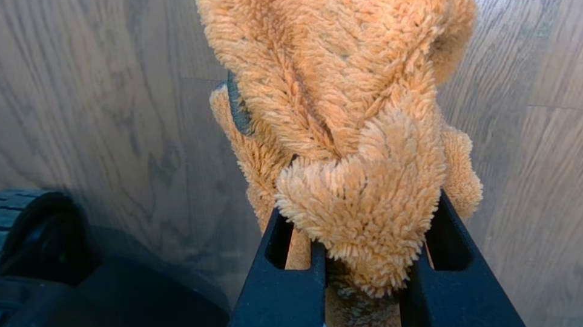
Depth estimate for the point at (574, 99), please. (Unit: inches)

approximately 13.9in

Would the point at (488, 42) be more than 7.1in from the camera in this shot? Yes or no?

yes

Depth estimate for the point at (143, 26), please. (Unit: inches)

approximately 15.3in

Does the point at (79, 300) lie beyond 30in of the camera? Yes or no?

no

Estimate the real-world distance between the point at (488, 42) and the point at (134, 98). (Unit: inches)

approximately 14.0in

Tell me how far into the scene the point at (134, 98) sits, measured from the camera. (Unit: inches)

approximately 16.5in

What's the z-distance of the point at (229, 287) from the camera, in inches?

approximately 19.9in

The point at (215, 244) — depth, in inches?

approximately 18.6in

